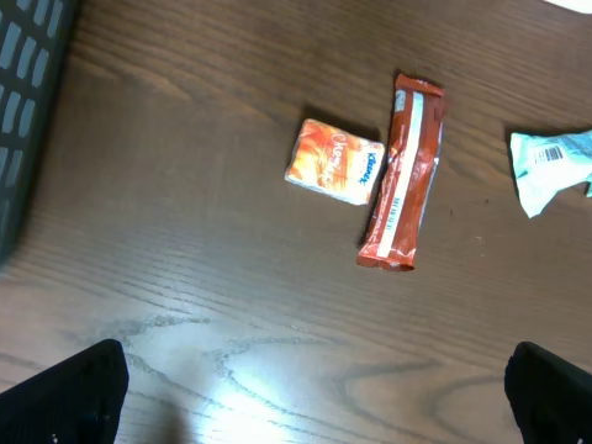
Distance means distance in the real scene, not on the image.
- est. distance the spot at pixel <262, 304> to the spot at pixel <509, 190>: 0.26 m
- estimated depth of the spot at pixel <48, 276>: 0.35 m
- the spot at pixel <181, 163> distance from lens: 0.35 m
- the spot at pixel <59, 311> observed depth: 0.35 m
